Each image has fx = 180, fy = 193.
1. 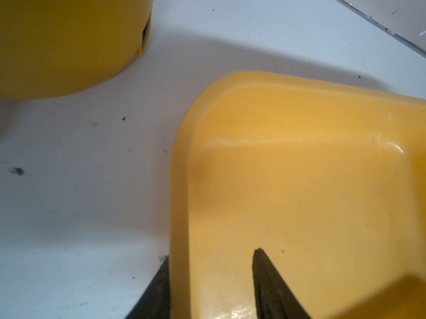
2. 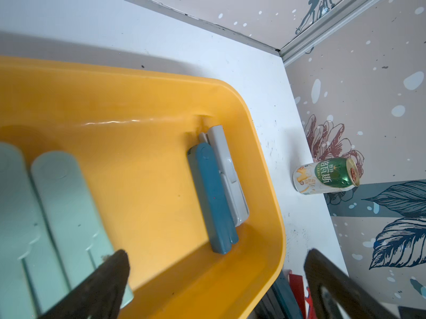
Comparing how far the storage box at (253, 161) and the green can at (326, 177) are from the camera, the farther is the green can.
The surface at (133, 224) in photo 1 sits 5.1 inches from the camera.
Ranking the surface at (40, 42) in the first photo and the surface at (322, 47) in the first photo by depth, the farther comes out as the surface at (322, 47) in the first photo.
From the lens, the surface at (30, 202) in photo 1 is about 4.4 inches away.
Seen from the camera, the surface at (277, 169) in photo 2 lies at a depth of 15.7 inches.
